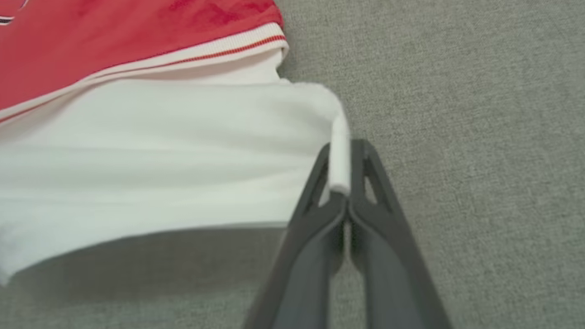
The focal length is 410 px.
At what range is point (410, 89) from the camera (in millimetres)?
167

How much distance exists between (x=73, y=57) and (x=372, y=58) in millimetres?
140

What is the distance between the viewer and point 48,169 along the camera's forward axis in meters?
0.153

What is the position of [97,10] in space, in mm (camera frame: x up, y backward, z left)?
(83, -222, 105)

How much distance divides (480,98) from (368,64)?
5.0 centimetres

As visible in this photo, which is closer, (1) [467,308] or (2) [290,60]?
(1) [467,308]

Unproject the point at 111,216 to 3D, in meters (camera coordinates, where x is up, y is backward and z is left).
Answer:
(-0.016, -0.139, 0.058)

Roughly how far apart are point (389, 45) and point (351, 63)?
0.066 feet

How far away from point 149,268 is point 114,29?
123 mm

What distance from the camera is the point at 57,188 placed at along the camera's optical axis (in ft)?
0.498

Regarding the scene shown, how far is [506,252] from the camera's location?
0.131 m

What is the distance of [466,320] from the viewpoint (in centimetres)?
12.5

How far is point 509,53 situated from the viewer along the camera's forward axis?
0.166 m

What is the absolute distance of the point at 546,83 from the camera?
155 mm

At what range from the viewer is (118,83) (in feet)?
0.561

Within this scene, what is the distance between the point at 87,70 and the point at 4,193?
61 millimetres

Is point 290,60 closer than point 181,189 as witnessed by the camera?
No

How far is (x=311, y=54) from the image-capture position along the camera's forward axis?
0.615ft

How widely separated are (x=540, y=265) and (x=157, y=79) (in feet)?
0.519

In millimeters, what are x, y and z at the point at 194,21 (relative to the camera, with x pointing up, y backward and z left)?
(71, -202, 48)
